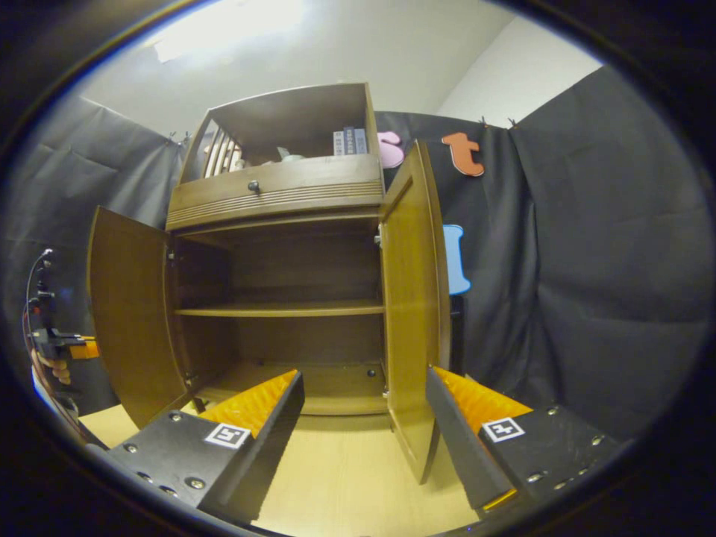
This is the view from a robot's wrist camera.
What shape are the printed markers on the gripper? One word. Square
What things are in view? Wooden cabinet, black curtains, colored letters, gripper fingers, ceiling light
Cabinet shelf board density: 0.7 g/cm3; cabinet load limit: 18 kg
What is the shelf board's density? The shelf board's density is 0.7 g/cm3.
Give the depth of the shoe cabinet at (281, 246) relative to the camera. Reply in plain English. The shoe cabinet at (281, 246) lies at roughly 32.7 inches from the camera.
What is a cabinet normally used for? A cabinet is normally used for storing things.
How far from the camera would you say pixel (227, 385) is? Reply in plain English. The distance from the camera to pixel (227, 385) is 22.5 inches.
